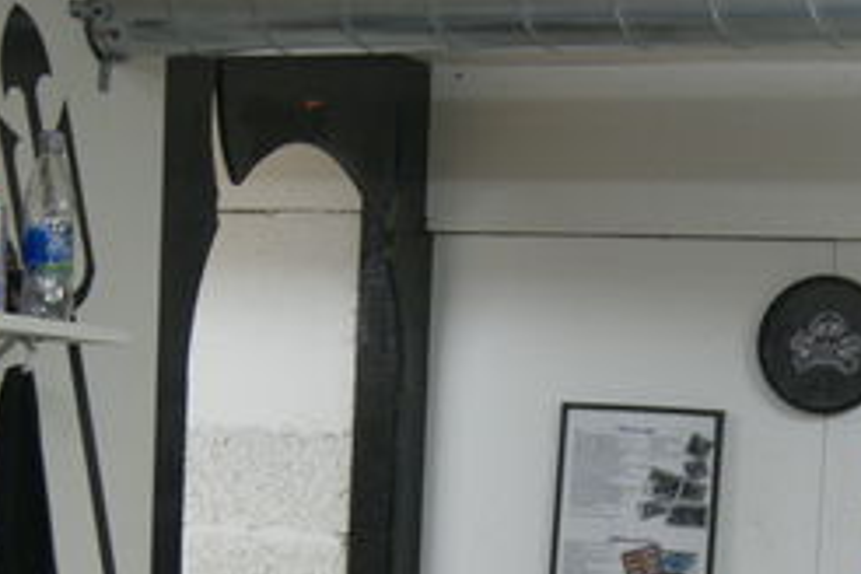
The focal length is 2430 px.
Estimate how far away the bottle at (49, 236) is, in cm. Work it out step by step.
Endpoints: (47, 129), (54, 318)
True size ~ 23.7 cm
Size in the image = sqrt((54 - 47)**2 + (318 - 129)**2) = 189 px
Depth = focal length * true size / size in the image = 2430 * 23.7 / 189 = 304.7 cm
